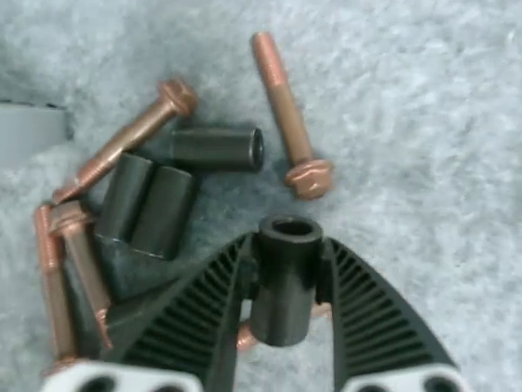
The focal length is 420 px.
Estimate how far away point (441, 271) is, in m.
0.154
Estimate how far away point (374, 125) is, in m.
0.170
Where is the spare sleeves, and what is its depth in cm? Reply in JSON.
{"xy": [163, 211], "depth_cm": 16.4}
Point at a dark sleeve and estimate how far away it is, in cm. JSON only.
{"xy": [283, 295], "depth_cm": 12.1}
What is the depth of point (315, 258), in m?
0.123
